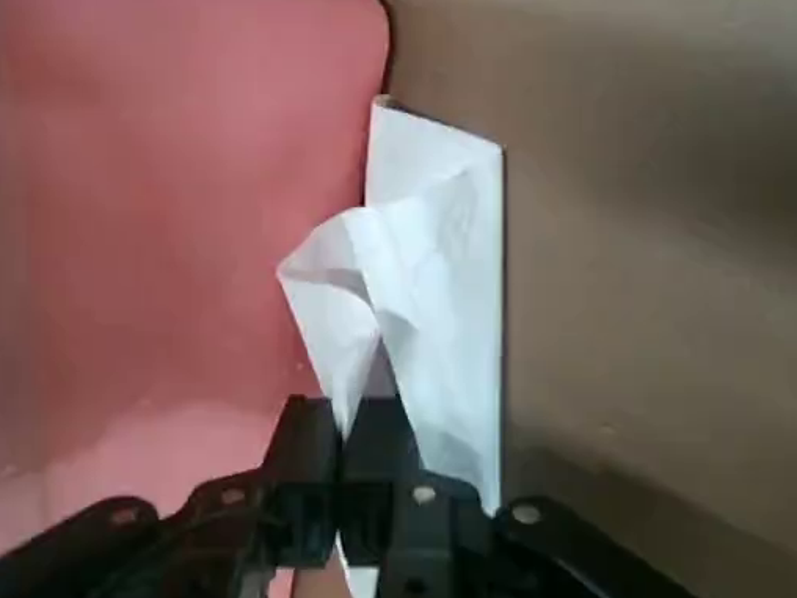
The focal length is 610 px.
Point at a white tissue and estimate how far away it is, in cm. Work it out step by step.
Location: (399, 273)
Edge pixels: (290, 305), (500, 307)
Size in pixels = √((500 - 290)² + (307 - 305)²) = 210 px
Actual size ≈ 5.5 cm
Distance = focal length × actual size / size in pixels = 610 × 5.5 / 210 = 16.0 cm
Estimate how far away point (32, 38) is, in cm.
9.5
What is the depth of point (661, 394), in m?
0.113
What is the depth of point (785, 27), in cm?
9.0
